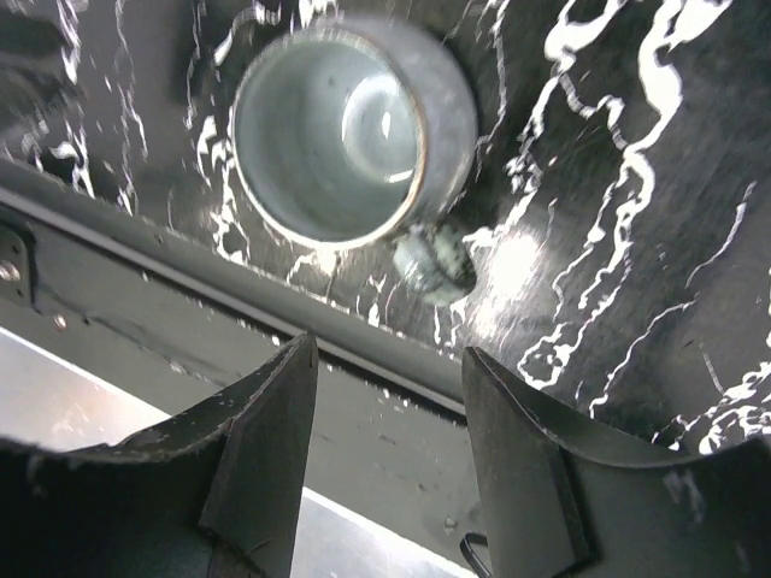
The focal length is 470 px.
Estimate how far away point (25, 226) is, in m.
0.368
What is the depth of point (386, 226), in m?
0.176
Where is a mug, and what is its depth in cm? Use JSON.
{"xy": [354, 121], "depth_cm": 25.4}
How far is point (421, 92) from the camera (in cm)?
16.1
